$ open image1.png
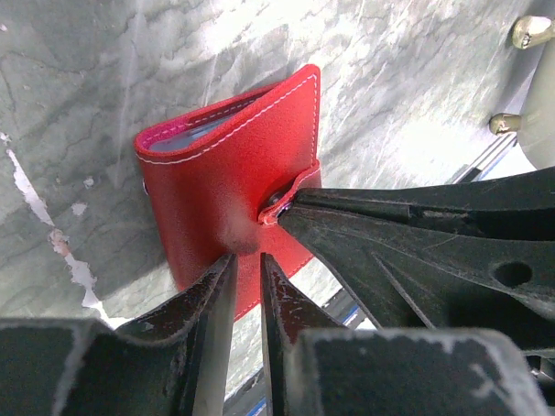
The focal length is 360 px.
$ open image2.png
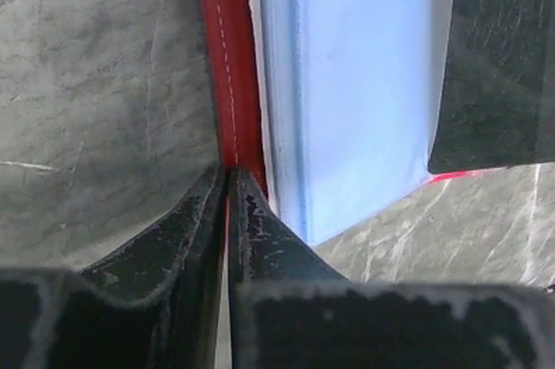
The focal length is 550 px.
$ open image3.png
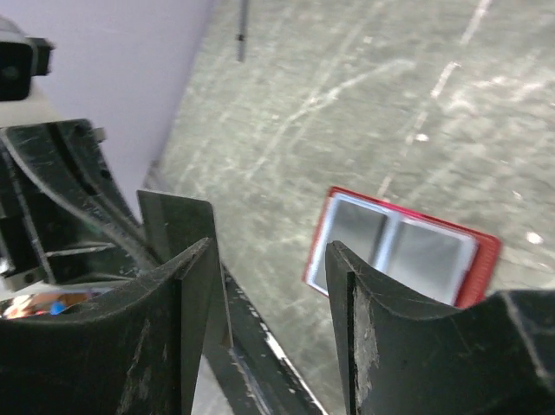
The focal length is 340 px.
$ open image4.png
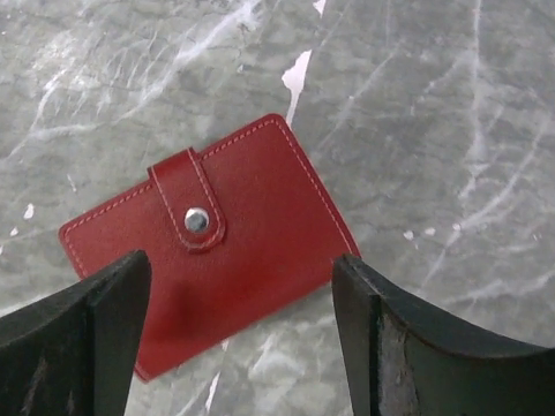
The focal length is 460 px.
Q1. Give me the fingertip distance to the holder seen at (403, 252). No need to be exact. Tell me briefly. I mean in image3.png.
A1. Close to 6 inches.

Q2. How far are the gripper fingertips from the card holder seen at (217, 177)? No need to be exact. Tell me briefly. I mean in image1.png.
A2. About 2 inches.

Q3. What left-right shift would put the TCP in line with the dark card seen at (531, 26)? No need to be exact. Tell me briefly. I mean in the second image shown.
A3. That's 3 inches right.

